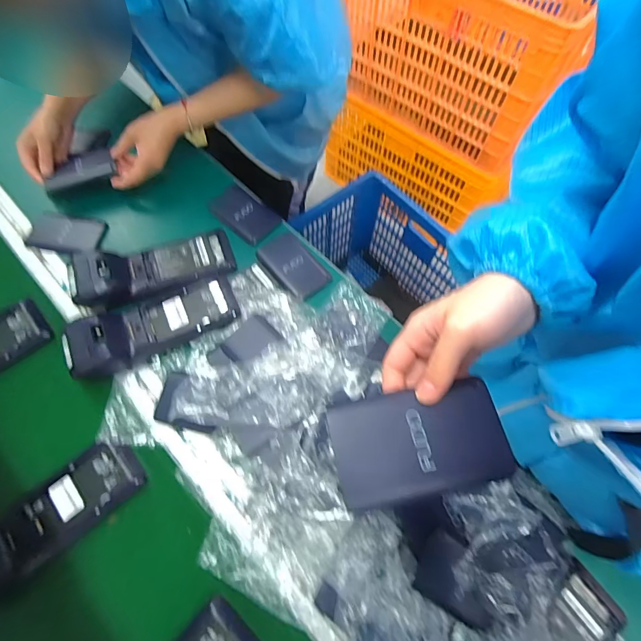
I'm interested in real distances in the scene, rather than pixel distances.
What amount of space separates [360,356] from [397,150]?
959mm

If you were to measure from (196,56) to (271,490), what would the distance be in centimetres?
60.2

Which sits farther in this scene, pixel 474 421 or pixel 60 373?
pixel 60 373

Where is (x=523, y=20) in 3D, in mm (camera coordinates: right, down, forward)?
(398, -586, 765)

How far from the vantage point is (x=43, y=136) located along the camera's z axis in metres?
0.61

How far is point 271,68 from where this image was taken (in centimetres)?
52.7

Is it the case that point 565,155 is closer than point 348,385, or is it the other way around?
point 565,155

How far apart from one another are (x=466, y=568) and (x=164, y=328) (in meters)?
0.47

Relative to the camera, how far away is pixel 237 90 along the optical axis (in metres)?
0.60

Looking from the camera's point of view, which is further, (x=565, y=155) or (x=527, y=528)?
(x=527, y=528)

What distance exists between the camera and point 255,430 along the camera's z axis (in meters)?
0.46

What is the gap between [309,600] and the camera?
421 mm

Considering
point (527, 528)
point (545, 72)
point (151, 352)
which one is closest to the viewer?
point (527, 528)

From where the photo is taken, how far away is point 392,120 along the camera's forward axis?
47.04 inches

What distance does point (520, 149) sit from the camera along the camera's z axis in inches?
13.33

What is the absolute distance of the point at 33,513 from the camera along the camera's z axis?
0.45m

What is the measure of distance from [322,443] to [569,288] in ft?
0.97

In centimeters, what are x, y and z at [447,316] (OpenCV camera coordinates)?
(8.4, -0.3, 25.9)

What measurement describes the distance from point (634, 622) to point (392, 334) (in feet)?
1.43

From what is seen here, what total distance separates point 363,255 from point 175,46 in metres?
0.92

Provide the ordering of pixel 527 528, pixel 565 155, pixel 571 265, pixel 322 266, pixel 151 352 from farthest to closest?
pixel 322 266
pixel 151 352
pixel 527 528
pixel 565 155
pixel 571 265

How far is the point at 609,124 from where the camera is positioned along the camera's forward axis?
0.20 meters

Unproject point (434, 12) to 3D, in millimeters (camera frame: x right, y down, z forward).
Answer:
(261, -703, 891)
